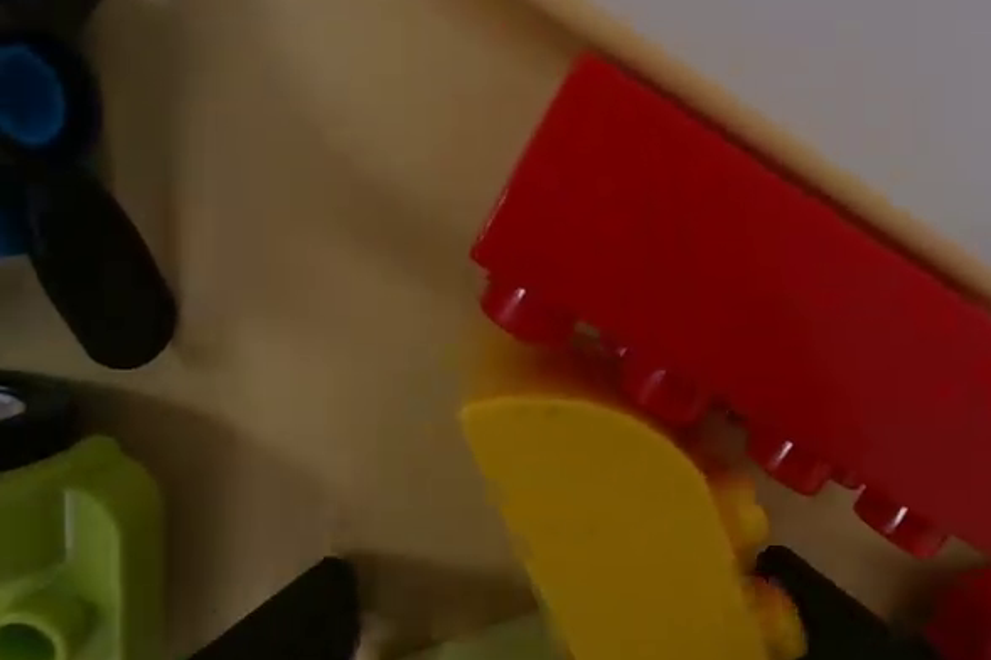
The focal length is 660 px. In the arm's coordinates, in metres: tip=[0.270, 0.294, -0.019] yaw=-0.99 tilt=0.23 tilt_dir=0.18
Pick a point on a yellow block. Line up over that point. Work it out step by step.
Yellow block: at (651, 571)
Where the gripper would land: (557, 588)
Error right in the image ≈ 0.008 m
Error up in the image ≈ 0.016 m
Image right, in the arm's axes = (cos(yaw), sin(yaw)) = (cos(-0.99), sin(-0.99)) = (0.549, -0.836)
Image up, in the arm's axes = (-sin(yaw), cos(yaw)) = (0.836, 0.549)
Move = error right × image right + error up × image up = 0.008 × (0.549, -0.836) + 0.016 × (0.836, 0.549) = (0.018, 0.002) m
New position = tip + move = (0.270, 0.294) + (0.018, 0.002) = (0.288, 0.296) m
Distance to move = √(0.018² + 0.002²) = 0.018 m
Lined up already (within 0.02 m)? 0.018 < 0.02, so yes
